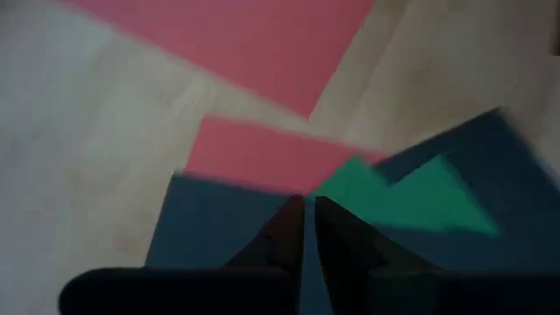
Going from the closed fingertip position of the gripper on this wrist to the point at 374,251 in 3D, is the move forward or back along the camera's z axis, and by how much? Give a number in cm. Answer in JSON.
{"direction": "back", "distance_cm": 4.6}

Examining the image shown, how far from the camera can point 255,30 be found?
0.830ft

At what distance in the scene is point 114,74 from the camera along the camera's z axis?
0.243 m

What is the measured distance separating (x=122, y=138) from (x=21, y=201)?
0.282 feet

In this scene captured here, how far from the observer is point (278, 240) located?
0.225 ft

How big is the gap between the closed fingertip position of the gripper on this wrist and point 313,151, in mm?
113

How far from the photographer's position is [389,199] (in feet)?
0.678

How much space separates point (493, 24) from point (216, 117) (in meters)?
0.255

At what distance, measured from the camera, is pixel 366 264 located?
0.059 metres

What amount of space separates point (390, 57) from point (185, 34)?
0.598ft

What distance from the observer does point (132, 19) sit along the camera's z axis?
0.259 metres

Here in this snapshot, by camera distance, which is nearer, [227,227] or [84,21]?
[227,227]

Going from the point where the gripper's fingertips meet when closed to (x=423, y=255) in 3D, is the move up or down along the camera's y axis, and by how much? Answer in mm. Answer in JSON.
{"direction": "down", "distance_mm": 47}

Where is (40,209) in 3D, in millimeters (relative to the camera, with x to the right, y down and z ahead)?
(-182, 37, 211)

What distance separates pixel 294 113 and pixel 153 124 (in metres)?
0.114

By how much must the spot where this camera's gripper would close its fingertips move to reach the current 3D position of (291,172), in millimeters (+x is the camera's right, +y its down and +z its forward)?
(-3, -10, 105)

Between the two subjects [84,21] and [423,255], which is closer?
[423,255]

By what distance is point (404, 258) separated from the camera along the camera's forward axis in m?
0.061

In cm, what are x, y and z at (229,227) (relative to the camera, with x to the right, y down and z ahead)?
(-3.8, 4.8, 20.3)

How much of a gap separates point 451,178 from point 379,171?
0.053 m

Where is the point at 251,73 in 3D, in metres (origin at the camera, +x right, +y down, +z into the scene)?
(-0.026, -0.074, 0.240)

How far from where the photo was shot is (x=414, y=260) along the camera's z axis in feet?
0.199

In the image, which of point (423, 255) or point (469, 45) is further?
point (469, 45)

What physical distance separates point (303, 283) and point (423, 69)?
0.196m

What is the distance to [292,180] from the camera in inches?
8.37
